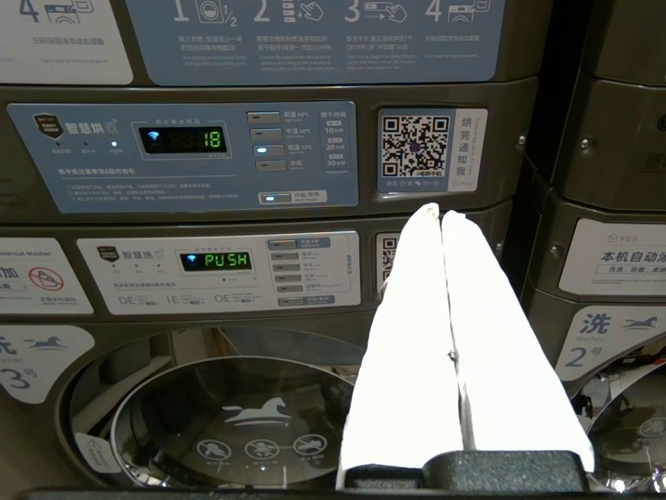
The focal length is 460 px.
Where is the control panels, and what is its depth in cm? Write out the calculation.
Pixel: (183, 156)
Edge pixels: (30, 158), (356, 156)
Size in pixels = sqrt((356 - 30)**2 + (158 - 156)**2) = 326 px
Physical size ~ 27.9 cm
Depth = focal length * physical size / size in pixels = 460 * 27.9 / 326 = 39.4 cm
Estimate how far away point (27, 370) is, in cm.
56.0
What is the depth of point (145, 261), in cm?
45.8
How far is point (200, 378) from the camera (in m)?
0.61
